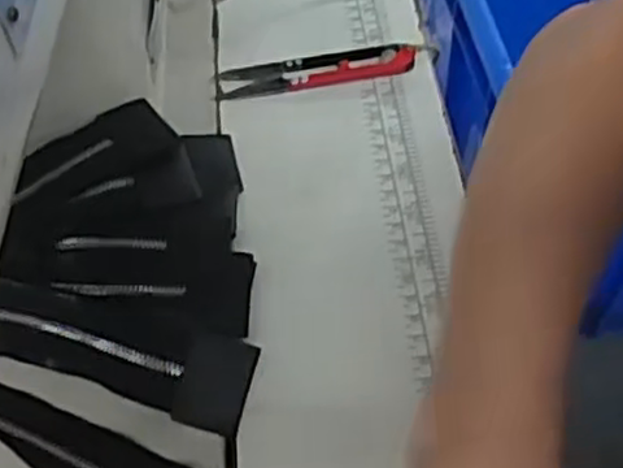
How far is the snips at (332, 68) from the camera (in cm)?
47.2
